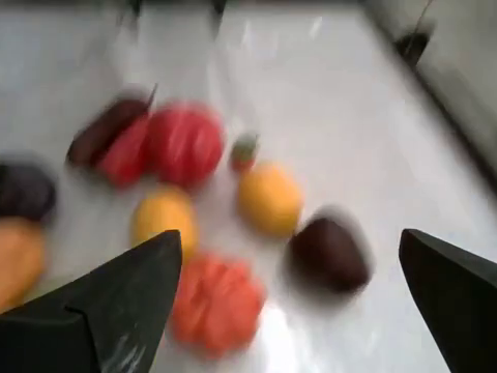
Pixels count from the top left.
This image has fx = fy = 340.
How far would my fingertips travel in a straight line to get to the tomato near [185, 136]? [millimeters] No need to be exact. Return JSON.

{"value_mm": 234}

